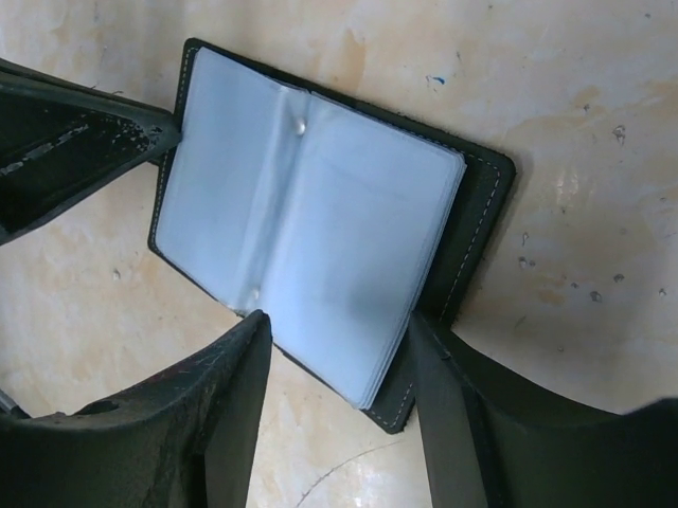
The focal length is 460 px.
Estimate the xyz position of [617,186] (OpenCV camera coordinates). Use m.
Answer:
(0.071, -0.017, 0.114)

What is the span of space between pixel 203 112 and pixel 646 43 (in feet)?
0.521

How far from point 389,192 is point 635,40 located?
0.075m

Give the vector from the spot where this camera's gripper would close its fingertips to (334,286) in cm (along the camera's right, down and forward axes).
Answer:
(-0.3, -1.0, 1.7)

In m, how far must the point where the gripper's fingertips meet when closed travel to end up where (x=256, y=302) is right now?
0.056

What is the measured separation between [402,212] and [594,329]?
0.213ft

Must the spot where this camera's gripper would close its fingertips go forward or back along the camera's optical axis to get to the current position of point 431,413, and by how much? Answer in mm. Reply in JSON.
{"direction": "back", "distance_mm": 36}

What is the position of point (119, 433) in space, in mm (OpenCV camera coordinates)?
(-25, 20, 53)

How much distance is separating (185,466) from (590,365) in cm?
10.8

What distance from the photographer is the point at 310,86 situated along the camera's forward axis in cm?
16.8

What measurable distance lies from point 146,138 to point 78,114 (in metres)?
0.026

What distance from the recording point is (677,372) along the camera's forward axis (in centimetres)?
11.2

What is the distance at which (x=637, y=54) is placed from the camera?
0.354ft

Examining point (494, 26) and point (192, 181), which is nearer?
point (494, 26)

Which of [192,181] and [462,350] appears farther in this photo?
[192,181]

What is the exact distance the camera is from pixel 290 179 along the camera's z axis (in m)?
0.172

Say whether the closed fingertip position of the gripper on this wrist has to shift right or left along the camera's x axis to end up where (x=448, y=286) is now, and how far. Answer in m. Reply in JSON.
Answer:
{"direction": "right", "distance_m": 0.033}

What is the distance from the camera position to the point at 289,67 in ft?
0.570

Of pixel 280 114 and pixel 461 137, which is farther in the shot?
pixel 280 114

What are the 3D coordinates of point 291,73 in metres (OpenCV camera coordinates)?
(-0.018, -0.068, 0.174)

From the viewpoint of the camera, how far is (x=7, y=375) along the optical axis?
16.98 inches

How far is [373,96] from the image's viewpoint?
154 millimetres

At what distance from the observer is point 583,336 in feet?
0.408

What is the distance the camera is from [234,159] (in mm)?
188

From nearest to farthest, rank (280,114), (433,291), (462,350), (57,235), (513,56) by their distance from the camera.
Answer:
(462,350)
(513,56)
(433,291)
(280,114)
(57,235)

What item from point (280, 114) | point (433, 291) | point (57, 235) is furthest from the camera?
point (57, 235)

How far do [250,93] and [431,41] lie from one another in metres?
0.074
